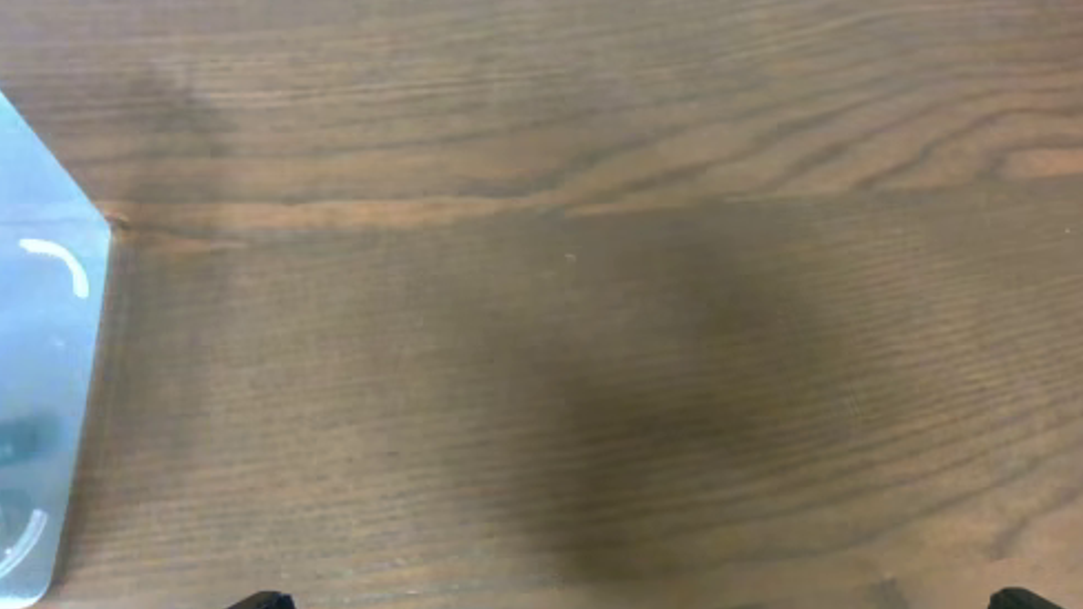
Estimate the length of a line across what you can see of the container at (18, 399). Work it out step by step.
Physical size ≈ 16.9 cm
Edges: (18, 116), (18, 607)
Apparent size = 607 - 116 = 491 px
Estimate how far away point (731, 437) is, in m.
0.29
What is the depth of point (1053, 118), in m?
0.38
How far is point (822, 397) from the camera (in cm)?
30.3
